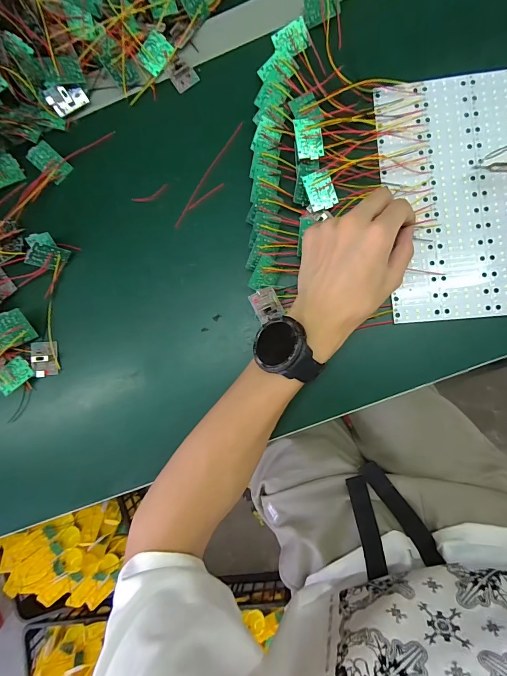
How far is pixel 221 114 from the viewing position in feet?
1.214

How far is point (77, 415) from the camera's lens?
375 mm

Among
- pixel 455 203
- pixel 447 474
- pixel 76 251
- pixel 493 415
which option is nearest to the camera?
pixel 455 203

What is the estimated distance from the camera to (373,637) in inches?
11.10

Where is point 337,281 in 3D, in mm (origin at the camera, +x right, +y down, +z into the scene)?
(69, -47, 279)

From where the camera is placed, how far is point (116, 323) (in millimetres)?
374

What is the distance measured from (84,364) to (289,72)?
0.370 m

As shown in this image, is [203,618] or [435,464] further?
[435,464]

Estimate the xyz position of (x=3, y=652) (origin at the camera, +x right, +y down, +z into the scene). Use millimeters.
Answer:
(-883, 1115, 1295)

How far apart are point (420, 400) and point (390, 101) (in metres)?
0.349

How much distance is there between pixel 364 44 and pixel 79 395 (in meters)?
0.478

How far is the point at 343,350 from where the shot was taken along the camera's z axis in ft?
1.155

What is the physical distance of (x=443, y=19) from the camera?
13.31 inches

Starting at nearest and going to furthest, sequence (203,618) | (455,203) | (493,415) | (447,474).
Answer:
(203,618)
(455,203)
(447,474)
(493,415)

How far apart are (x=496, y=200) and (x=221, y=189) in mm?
271

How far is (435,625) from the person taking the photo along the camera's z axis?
29.8 centimetres

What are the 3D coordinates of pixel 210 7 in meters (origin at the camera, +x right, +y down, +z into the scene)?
(-0.046, -0.356, 0.367)

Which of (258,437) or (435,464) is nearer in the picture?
(258,437)

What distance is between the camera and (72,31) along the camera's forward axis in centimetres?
35.8

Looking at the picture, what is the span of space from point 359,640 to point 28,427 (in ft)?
1.223

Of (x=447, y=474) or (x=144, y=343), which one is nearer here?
(x=144, y=343)

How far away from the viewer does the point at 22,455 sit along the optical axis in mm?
382

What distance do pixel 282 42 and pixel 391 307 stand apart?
0.289 m
